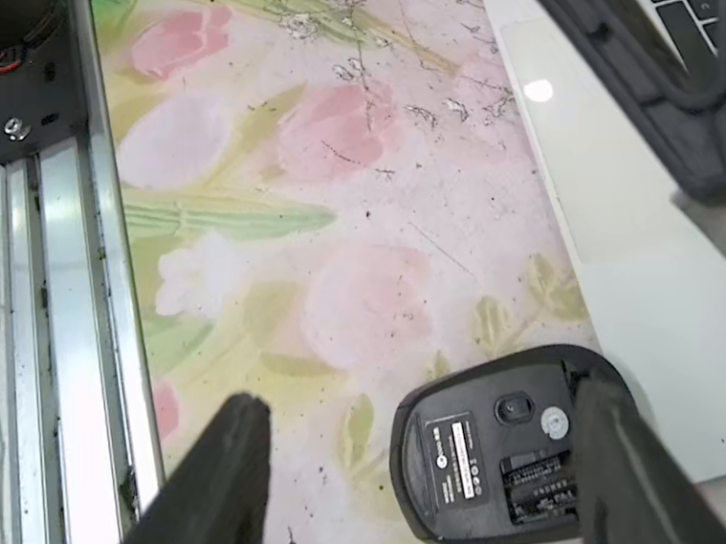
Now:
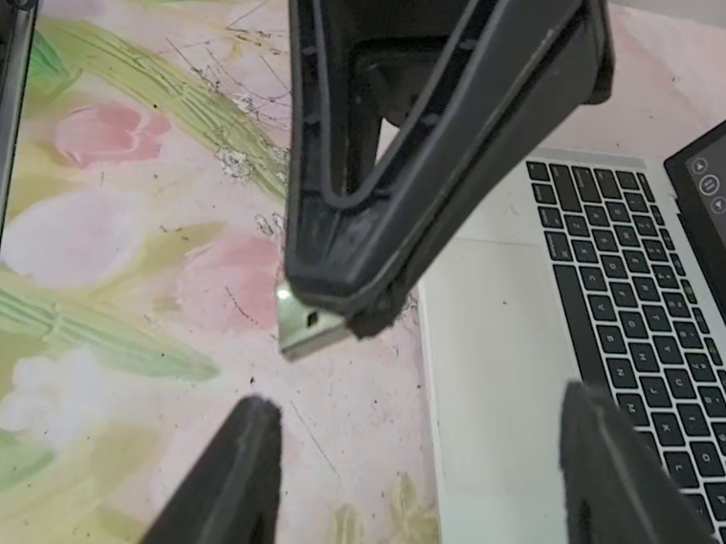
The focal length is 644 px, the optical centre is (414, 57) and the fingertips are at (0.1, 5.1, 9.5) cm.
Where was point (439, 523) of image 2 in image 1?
[580, 291]
